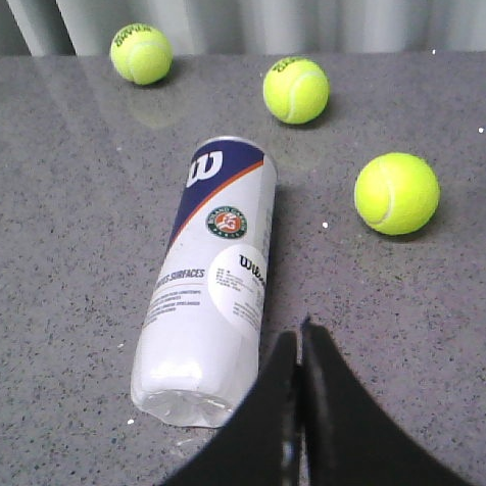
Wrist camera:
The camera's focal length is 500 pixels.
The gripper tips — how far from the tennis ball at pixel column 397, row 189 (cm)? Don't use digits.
twenty-eight centimetres
